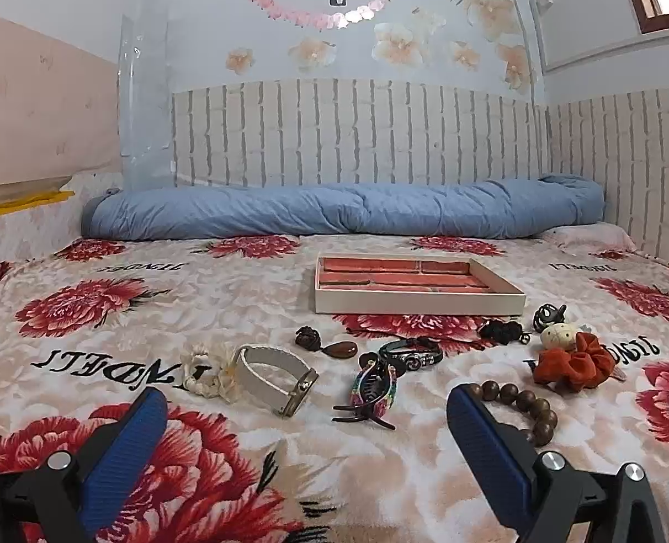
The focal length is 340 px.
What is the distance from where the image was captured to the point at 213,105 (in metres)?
1.327

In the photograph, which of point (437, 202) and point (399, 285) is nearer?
point (399, 285)

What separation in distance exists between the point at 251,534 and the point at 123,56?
1.774 m

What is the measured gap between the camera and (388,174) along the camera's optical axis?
4.808ft

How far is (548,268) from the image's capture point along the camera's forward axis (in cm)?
73.8

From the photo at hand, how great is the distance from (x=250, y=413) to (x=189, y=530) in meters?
0.128

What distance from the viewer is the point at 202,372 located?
29.7cm

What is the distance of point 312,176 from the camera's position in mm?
1448

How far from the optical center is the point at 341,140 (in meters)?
1.412

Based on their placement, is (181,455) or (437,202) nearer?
(181,455)

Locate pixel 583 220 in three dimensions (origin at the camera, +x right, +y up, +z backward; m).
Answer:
(0.940, 0.207, -1.022)

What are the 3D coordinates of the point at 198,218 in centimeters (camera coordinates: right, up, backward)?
(-42.9, 17.4, -102.3)

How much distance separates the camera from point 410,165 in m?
1.458

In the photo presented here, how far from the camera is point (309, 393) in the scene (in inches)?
11.94

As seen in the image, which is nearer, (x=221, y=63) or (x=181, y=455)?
(x=181, y=455)

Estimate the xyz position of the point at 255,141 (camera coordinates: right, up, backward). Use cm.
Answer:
(-33.3, 57.2, -138.9)

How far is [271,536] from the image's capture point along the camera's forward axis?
5.70 inches

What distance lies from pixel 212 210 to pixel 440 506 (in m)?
1.040

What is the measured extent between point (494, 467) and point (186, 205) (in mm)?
1132

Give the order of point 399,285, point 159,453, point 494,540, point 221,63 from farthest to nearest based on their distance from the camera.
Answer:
point 221,63
point 399,285
point 159,453
point 494,540

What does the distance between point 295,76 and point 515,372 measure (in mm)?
1429

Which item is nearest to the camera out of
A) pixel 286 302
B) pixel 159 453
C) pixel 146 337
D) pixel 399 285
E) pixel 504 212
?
pixel 159 453

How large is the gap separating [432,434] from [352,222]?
2.849 ft
